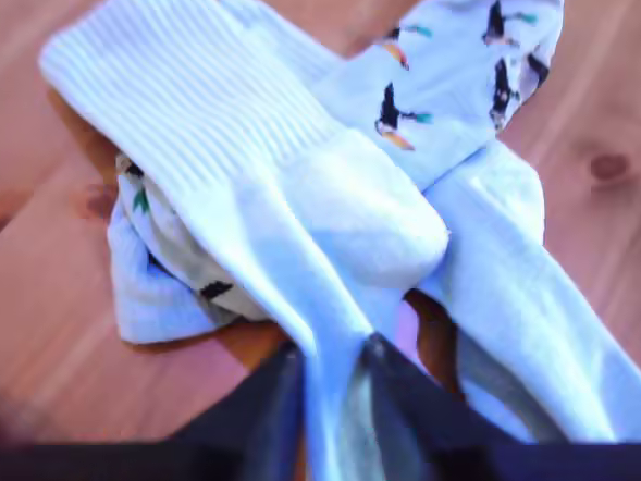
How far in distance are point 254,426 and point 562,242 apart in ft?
0.466

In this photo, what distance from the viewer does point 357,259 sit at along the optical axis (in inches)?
5.57

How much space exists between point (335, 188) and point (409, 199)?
23 millimetres

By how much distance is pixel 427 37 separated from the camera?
190 mm

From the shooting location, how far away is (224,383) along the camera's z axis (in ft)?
0.519

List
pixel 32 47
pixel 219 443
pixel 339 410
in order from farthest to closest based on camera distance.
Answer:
pixel 32 47 > pixel 339 410 > pixel 219 443

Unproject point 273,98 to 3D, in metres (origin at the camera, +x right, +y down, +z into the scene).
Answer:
(-0.016, -0.047, 0.164)

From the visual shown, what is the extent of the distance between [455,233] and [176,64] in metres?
0.111

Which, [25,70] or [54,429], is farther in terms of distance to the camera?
[25,70]

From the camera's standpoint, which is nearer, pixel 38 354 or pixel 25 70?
pixel 38 354

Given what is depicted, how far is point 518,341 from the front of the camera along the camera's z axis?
0.135 meters

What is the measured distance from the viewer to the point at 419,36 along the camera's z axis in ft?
0.622

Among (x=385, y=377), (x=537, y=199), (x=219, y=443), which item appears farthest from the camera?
(x=537, y=199)

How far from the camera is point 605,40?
215 millimetres

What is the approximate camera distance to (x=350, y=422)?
12.8 centimetres

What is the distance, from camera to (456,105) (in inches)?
6.86

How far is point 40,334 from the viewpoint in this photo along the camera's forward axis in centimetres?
16.0

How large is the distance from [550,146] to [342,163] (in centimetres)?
9.6

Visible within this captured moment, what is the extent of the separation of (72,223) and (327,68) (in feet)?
0.356

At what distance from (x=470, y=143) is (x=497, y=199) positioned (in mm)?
23

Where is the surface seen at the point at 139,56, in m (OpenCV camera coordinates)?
(-0.064, -0.065, 0.175)

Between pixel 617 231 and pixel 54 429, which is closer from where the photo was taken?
pixel 54 429

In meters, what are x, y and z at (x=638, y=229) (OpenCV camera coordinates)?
(0.119, -0.004, 0.185)
